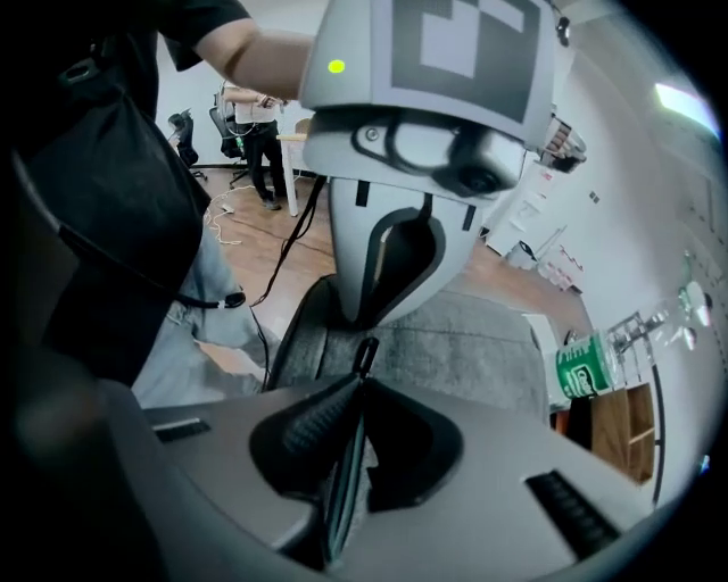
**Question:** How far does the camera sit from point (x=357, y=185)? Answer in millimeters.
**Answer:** 96

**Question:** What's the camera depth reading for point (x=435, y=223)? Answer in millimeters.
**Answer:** 108

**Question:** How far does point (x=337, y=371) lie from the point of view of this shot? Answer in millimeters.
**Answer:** 125

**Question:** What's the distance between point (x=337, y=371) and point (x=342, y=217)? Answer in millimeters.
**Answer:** 112

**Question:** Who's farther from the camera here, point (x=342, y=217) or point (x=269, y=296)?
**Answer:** point (x=269, y=296)

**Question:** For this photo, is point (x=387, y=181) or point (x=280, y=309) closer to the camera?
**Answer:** point (x=387, y=181)

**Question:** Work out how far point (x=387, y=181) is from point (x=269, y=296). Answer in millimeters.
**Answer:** 1248

